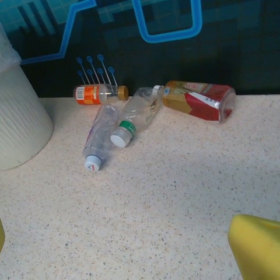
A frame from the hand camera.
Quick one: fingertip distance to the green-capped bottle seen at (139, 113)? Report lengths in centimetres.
43.5 centimetres

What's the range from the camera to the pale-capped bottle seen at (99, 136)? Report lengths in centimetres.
49.8 centimetres

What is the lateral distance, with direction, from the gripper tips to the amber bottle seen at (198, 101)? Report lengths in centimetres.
17.0 centimetres right

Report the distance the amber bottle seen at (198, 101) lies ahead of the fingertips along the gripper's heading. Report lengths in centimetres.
37.5 centimetres

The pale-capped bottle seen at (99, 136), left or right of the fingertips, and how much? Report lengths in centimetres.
3.1 centimetres left

